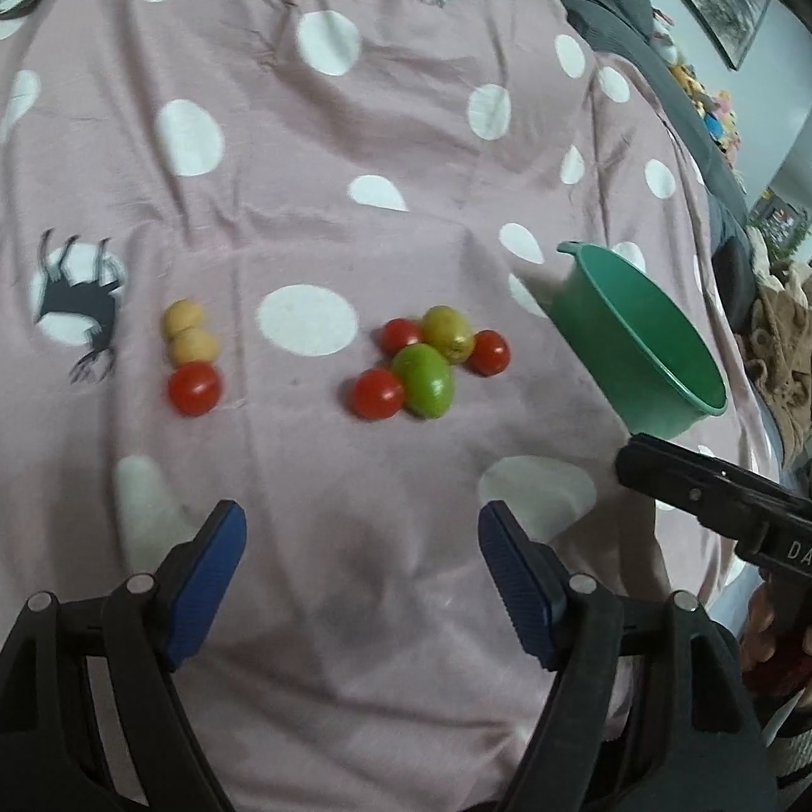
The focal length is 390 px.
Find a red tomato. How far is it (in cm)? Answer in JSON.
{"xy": [194, 385], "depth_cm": 17.7}
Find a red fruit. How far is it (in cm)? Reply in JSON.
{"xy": [490, 357], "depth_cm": 25.0}
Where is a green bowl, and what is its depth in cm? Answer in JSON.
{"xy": [640, 348], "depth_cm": 21.4}
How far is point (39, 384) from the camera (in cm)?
16.2
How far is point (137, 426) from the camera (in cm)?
14.1
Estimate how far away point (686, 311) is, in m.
0.45
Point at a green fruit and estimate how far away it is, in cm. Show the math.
Location: (424, 372)
Edge pixels: (410, 345), (440, 415)
Span in the image = √((440 - 410)² + (415 - 345)²) = 76 px
True span ≈ 4.4 cm
Depth = focal length × true span / span in the image = 390 × 4.4 / 76 = 22.6 cm
